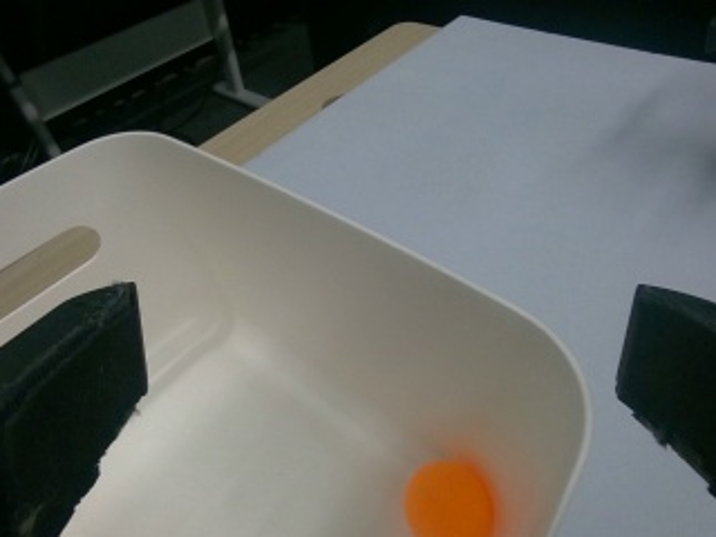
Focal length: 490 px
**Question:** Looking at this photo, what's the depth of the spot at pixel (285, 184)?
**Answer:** 473 millimetres

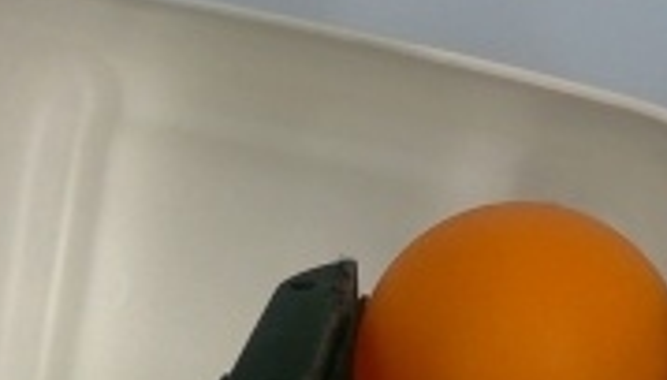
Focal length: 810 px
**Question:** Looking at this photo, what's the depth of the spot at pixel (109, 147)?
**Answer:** 323 millimetres

